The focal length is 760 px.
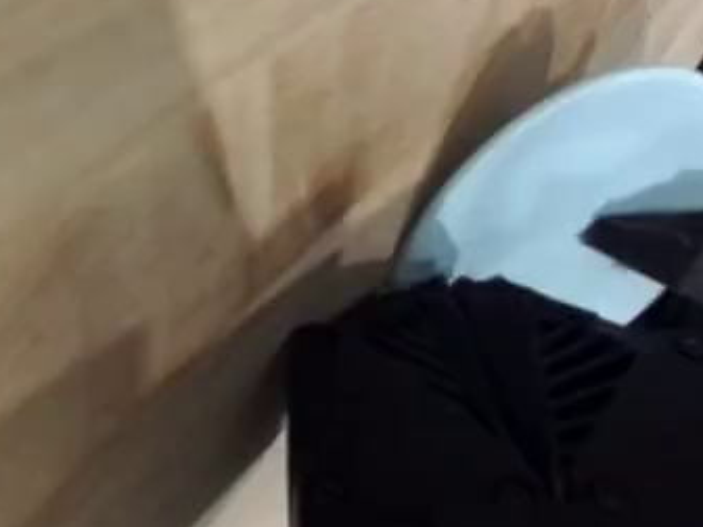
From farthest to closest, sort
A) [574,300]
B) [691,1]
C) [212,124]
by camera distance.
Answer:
[691,1] > [574,300] > [212,124]

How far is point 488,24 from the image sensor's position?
17.5cm

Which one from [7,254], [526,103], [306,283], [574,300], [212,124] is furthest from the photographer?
[526,103]

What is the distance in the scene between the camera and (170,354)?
11.3 cm

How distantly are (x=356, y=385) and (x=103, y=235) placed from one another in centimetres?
7.6

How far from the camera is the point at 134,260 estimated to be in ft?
0.305

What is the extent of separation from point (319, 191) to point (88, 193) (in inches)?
2.35

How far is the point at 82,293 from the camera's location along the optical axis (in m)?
0.087

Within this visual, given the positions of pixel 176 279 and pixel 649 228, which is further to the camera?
pixel 649 228

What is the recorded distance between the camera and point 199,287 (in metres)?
0.111

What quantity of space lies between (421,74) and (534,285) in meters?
0.087

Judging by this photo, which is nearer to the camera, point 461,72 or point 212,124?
point 212,124

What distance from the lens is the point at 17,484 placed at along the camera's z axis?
9.3 centimetres

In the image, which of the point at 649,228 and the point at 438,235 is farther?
the point at 649,228

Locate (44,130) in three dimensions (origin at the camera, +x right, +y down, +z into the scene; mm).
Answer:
(-29, -13, 70)

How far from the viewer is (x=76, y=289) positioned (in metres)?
0.085

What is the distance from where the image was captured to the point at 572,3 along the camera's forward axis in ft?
0.784

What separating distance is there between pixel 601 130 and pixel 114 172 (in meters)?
0.145

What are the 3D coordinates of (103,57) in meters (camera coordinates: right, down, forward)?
(-0.024, -0.020, 0.072)

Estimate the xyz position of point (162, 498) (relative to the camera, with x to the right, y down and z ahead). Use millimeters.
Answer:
(-34, 42, 136)

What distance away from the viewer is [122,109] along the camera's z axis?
7.8 centimetres

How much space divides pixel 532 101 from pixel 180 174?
184mm

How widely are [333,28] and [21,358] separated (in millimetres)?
64
